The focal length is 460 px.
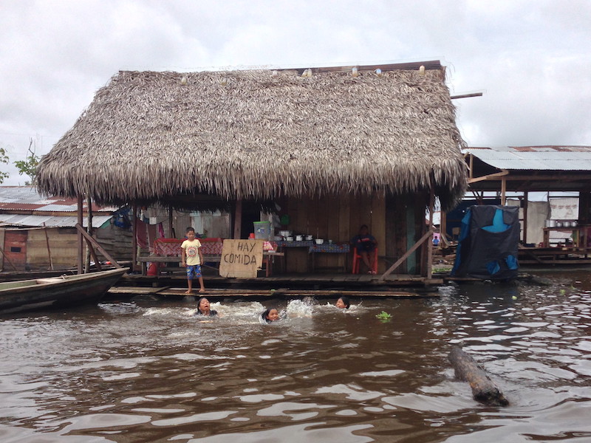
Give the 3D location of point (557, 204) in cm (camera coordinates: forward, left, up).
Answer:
(1992, -1125, 71)

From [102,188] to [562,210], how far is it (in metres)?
18.5

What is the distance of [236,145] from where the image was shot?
33.2 ft

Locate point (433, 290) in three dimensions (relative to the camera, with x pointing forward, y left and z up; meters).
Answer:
(10.17, -3.02, -1.51)

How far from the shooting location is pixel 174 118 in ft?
36.7

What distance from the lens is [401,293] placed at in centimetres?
980

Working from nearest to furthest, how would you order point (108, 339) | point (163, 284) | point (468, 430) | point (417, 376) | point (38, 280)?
point (468, 430)
point (417, 376)
point (108, 339)
point (38, 280)
point (163, 284)

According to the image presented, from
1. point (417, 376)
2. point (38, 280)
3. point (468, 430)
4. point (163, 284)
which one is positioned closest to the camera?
point (468, 430)

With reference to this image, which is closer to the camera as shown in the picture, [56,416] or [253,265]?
[56,416]

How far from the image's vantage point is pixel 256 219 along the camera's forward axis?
13445 millimetres

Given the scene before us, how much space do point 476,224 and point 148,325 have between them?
8.41m

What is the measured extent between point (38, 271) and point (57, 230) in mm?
2069

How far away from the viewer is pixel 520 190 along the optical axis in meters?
18.0

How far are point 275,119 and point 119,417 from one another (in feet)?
26.7

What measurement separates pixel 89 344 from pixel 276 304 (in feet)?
13.6

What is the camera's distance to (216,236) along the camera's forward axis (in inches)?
528

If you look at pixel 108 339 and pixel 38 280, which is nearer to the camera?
pixel 108 339

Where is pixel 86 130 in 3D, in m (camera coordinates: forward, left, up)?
(10.95, 4.93, 2.15)

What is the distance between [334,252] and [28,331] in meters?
6.72

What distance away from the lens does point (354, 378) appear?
4.80 m

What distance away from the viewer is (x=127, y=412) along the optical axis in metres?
3.97

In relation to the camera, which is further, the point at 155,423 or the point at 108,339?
the point at 108,339

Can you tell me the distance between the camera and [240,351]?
592cm
